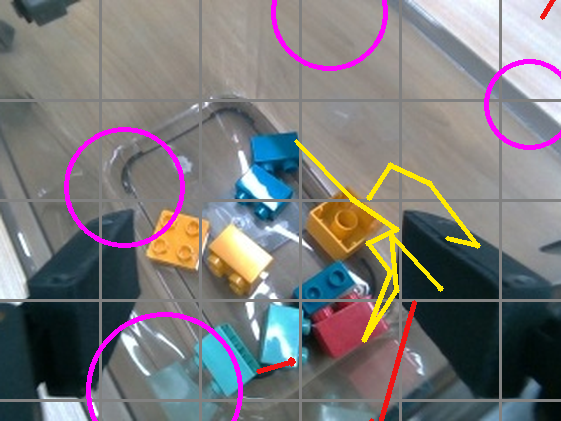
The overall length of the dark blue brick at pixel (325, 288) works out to 3 cm.
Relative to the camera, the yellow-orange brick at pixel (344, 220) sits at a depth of 23 cm.
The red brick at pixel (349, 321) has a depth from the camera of 19 cm.
